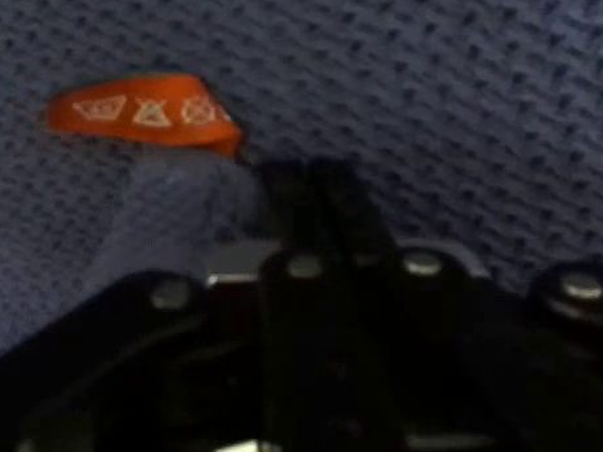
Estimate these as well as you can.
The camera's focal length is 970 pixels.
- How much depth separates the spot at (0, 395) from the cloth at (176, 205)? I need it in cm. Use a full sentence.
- With the spot at (0, 395) set to zero depth, the cloth at (176, 205) sits at 7.9 cm.
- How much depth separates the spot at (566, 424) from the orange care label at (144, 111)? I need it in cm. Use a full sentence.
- With the spot at (566, 424) set to zero depth, the orange care label at (144, 111) sits at 8.0 cm.
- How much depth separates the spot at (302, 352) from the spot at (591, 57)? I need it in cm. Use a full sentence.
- With the spot at (302, 352) set to zero depth, the spot at (591, 57) sits at 4.8 cm.
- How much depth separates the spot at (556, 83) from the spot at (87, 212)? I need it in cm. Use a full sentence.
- With the spot at (556, 83) set to zero depth, the spot at (87, 212) sits at 3.9 cm.
